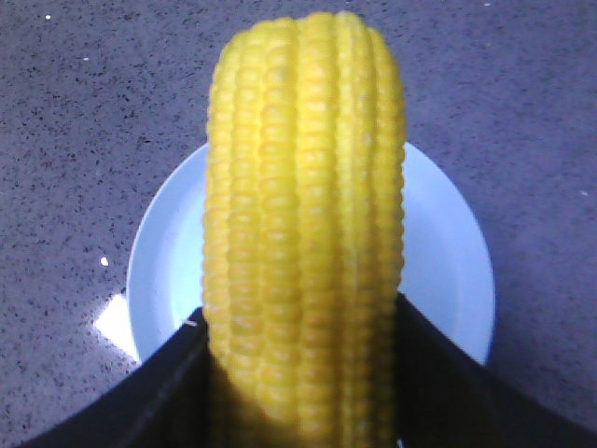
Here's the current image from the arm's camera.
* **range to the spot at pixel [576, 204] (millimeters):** 255
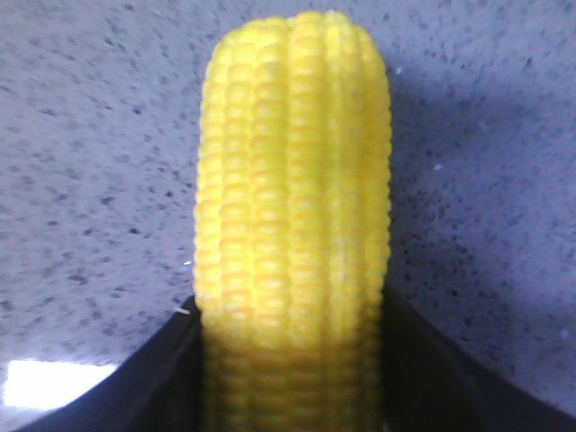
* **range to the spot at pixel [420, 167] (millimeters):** 154
